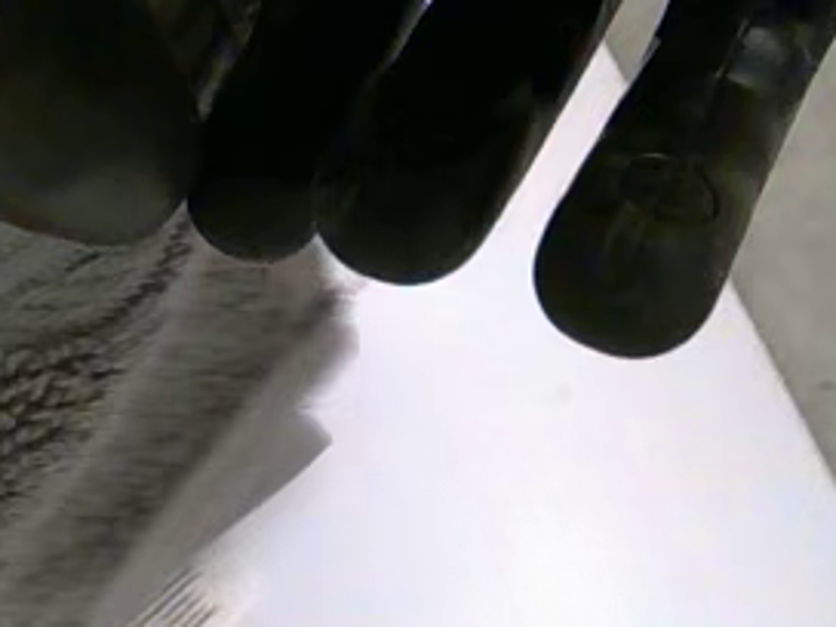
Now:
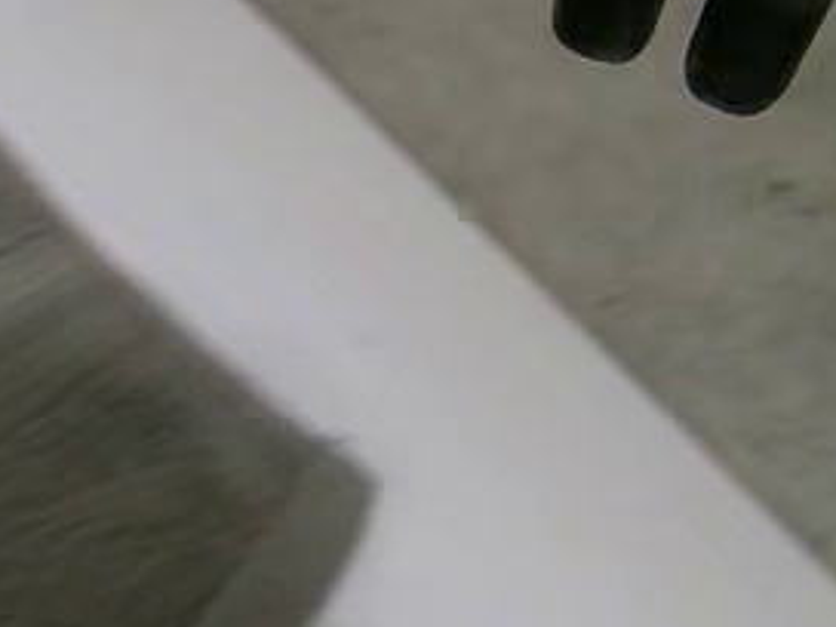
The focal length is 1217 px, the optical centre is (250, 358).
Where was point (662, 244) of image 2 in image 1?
out of view
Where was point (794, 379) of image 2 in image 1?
out of view
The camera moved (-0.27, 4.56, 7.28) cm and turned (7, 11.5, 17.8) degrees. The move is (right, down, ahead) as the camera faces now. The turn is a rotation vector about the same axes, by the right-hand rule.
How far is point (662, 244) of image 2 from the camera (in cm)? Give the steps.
Same point in image 1: out of view, so can't triangulate
Depth ≈ 54.8 cm
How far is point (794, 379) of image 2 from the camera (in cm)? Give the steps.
Same point in image 1: out of view, so can't triangulate
Depth ≈ 54.2 cm
